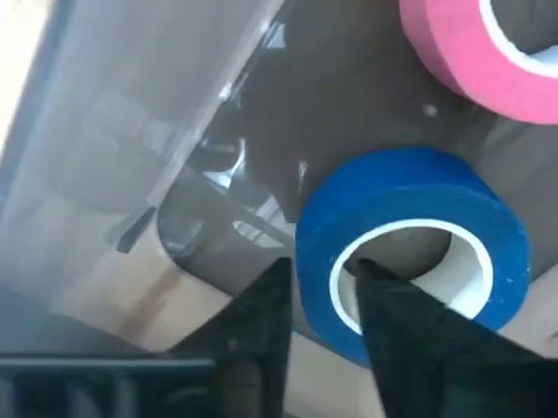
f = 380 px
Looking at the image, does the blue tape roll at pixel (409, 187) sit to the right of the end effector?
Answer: Yep
